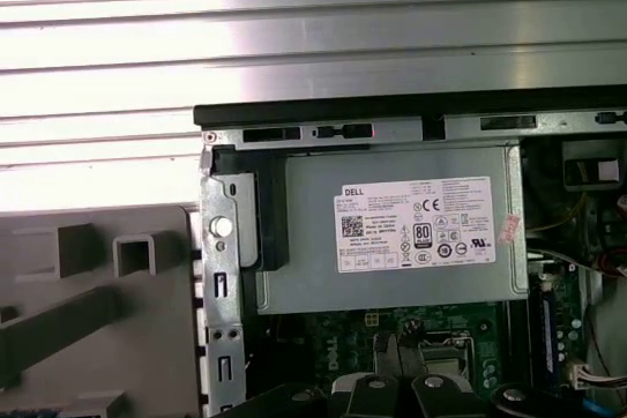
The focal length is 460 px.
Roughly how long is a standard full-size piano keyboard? A standard 88-key piano keyboard is about 1.2 metres long.
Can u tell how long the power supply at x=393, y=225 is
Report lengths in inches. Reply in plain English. The span of the power supply at x=393, y=225 along its longest direction is 4.2 in.
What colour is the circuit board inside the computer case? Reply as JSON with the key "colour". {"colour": "green"}
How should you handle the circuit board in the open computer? Make sure the power is disconnected, guard against static, and avoid pressing on or scraping its components.
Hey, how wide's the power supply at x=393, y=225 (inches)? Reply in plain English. The breadth of the power supply at x=393, y=225 is about 3.0 in.
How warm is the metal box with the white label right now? I can't tell its temperature from a photo.
